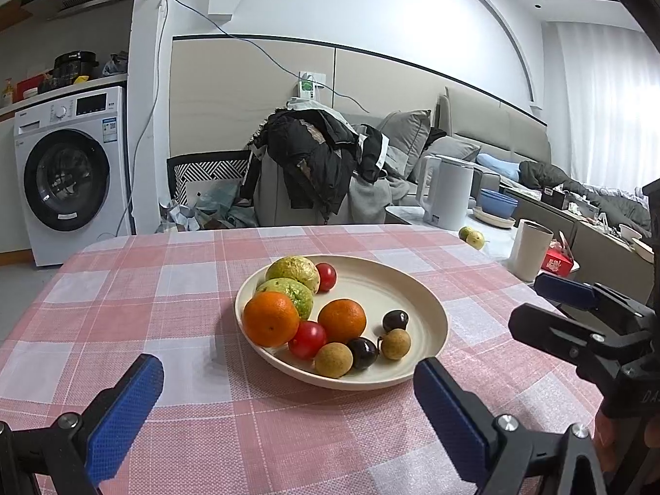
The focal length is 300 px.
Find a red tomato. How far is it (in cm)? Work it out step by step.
Location: (310, 337)
Opposite edges: (299, 357), (318, 323)
Size in the image = √((318 − 299)² + (357 − 323)²) = 39 px
Real size ≈ 3.0 cm
Depth = focal length × real size ÷ size in the image = 300 × 3.0 ÷ 39 = 23.1 cm
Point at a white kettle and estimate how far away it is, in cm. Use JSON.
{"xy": [446, 202], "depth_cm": 82.1}
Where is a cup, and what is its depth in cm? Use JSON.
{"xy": [533, 237], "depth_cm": 52.5}
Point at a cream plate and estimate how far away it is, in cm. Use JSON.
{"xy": [381, 288], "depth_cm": 33.3}
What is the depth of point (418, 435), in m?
0.170
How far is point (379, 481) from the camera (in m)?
0.142
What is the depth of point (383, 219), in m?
1.276
